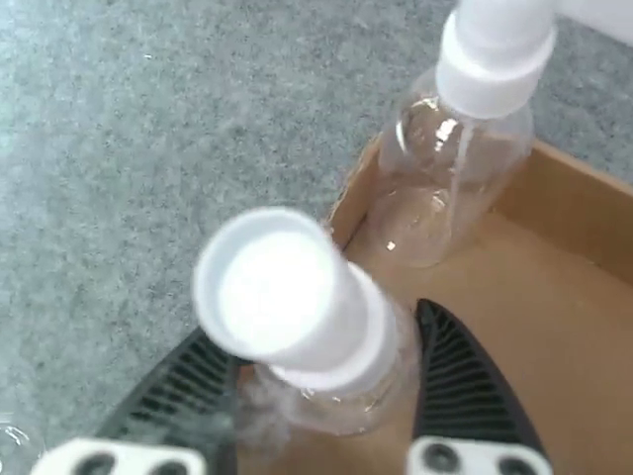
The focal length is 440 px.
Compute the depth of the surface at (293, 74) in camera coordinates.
246 millimeters
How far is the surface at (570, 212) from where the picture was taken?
186 millimeters
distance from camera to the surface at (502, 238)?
210 millimeters
